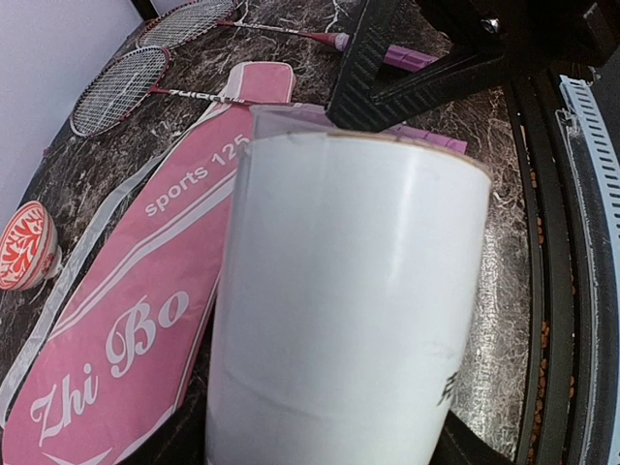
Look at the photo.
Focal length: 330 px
- depth to pixel column 149, row 398: 236mm
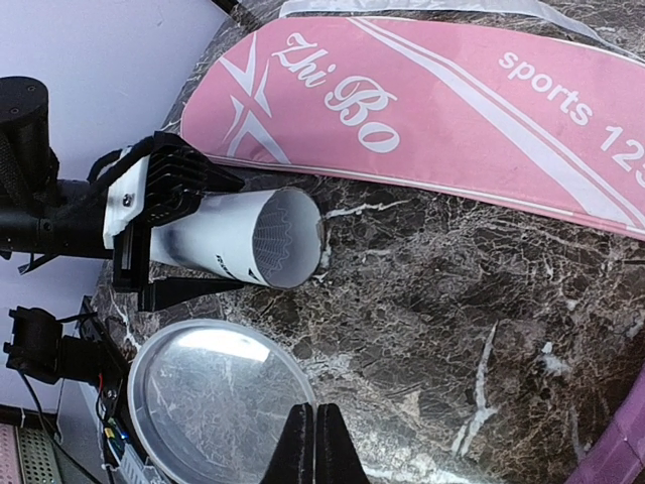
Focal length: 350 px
- depth to pixel column 337, row 118: 274mm
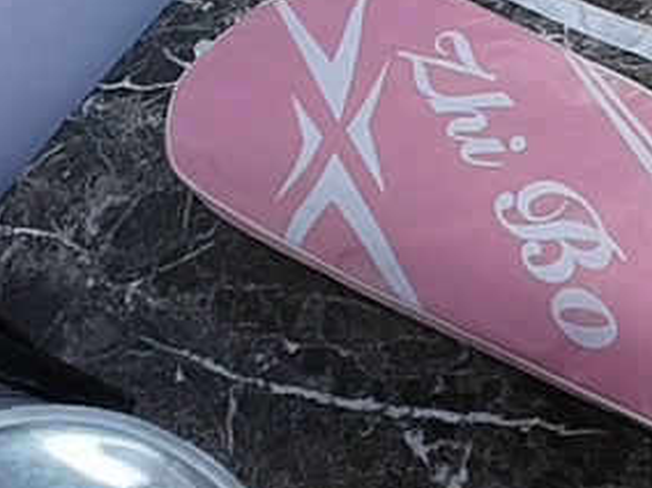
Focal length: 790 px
- depth to pixel column 196, row 369: 439mm
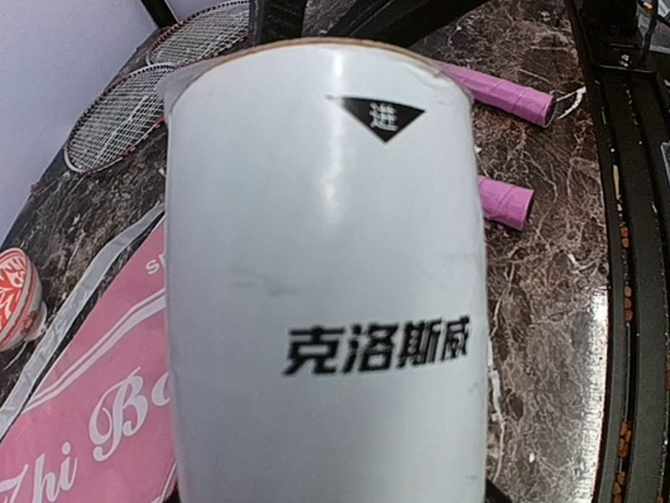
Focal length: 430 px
- depth to pixel column 4, row 374: 357mm
